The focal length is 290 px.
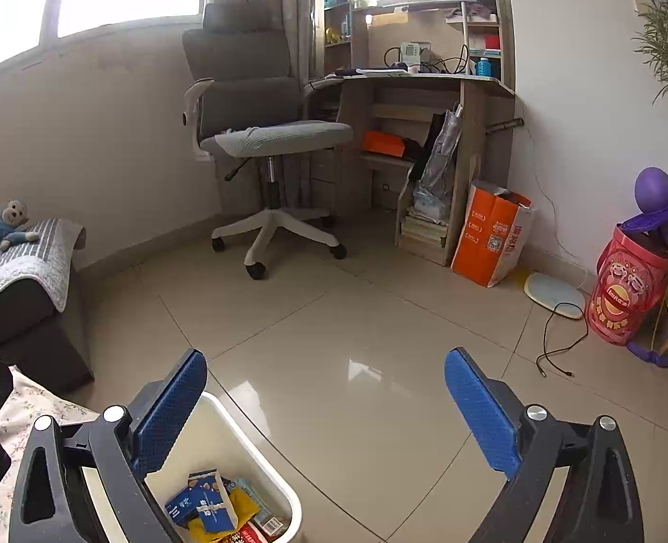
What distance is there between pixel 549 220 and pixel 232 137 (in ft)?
3.859

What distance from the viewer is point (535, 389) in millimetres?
572

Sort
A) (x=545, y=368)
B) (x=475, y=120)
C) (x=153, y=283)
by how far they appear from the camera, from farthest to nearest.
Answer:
(x=153, y=283) → (x=475, y=120) → (x=545, y=368)

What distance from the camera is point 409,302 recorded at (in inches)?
35.46

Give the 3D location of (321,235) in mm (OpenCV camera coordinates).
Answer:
(-46, -136, 1108)

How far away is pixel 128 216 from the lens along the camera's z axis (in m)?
1.025

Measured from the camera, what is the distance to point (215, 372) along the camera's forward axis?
0.660 m

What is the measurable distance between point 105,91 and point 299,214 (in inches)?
40.32

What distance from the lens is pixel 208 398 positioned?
0.306 m

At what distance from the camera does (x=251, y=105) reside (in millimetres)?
1006

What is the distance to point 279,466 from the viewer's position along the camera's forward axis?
1.530 ft

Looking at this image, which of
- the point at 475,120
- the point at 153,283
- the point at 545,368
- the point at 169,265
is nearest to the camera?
the point at 545,368

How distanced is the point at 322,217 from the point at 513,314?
940 millimetres

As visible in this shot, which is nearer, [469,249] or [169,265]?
[469,249]

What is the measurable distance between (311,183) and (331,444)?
1189 millimetres

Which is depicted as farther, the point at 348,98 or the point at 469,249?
the point at 348,98

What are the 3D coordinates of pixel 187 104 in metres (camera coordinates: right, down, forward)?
(-0.527, -0.607, 0.847)

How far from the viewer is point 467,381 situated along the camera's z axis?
86 millimetres

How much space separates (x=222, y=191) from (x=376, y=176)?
813 millimetres

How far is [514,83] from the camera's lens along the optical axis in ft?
2.633

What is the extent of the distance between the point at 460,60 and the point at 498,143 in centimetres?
40.8

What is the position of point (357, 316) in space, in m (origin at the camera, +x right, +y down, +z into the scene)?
(0.068, 0.130, 0.852)

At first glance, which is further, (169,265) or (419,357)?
(169,265)
